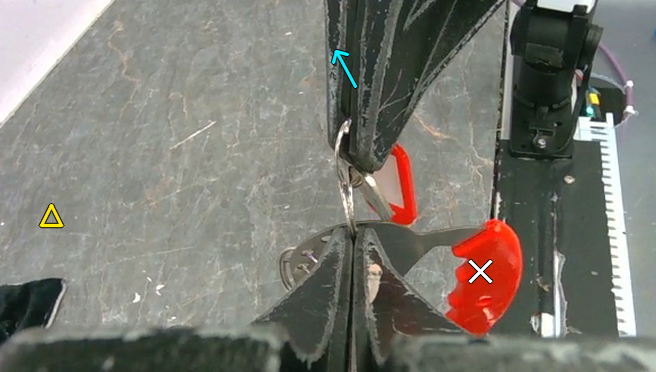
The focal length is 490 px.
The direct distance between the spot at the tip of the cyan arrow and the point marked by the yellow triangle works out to 0.60 meters.
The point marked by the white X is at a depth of 0.18 meters.
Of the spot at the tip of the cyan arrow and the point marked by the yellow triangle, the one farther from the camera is the point marked by the yellow triangle.
